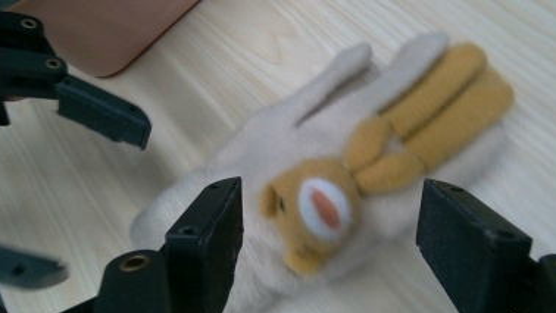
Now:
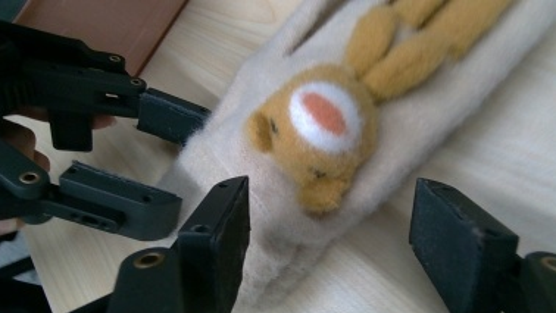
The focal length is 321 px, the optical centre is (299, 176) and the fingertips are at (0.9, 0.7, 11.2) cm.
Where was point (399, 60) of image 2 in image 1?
[385, 171]
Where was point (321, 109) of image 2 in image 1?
[325, 208]
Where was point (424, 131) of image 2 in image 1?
[390, 227]
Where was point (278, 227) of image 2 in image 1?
[266, 276]
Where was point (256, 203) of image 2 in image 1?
[249, 252]
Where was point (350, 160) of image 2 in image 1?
[335, 246]
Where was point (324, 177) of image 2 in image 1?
[313, 251]
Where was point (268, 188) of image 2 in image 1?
[262, 242]
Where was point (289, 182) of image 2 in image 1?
[282, 245]
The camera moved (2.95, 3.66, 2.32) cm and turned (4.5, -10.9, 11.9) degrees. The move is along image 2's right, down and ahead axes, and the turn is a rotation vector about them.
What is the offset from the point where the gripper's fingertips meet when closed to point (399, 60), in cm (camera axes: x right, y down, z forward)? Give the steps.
In image 1: (385, 171)
Lens distortion: small
With the camera's turn undone = (385, 171) rotated by (-4.5, 10.9, -11.9) degrees = (454, 171)
Disparity in y = 171 - 60 = 111 px
Pixels from centre = 171 - 176 = -5 px
Depth = (focal length * move down - pixels from centre * move ahead) / disparity = (321 * 3.66 - (-5) * 2.32) / 111 = (1174.86 - (-11.6)) / 111 = 1186.46 / 111 = 10.7 cm
Right of the camera = (x - centre x) * depth / focal length = (399 - 299) * 10.7 / 321 = 3.3 cm
Down from the camera = (y - centre y) * depth / focal length = (60 - 176) * 10.7 / 321 = -3.9 cm
From the fingertips = (right, down, depth) - fingertips = (3.3, -3.9, 10.7) - (0.9, 0.7, 11.2) = (2.4, -4.6, -0.5) cm
Between the fingers? no
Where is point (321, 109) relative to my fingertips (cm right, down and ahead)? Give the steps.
In image 1: (325, 208)
Lens distortion: small
With the camera's turn undone = (325, 208) rotated by (-4.5, 10.9, -11.9) degrees = (398, 222)
Disparity in y = 222 - 109 = 113 px
Pixels from centre = 222 - 176 = 46 px
Depth = (focal length * move down - pixels from centre * move ahead) / disparity = (321 * 3.66 - 46 * 2.32) / 113 = (1174.86 - 106.72) / 113 = 1068.14 / 113 = 9.5 cm
Right of the camera = (x - centre x) * depth / focal length = (321 - 299) * 9.5 / 321 = 0.7 cm
Down from the camera = (y - centre y) * depth / focal length = (109 - 176) * 9.5 / 321 = -2.0 cm
From the fingertips = (right, down, depth) - fingertips = (0.7, -2.0, 9.5) - (0.9, 0.7, 11.2) = (-0.2, -2.7, -1.7) cm
Between the fingers? no
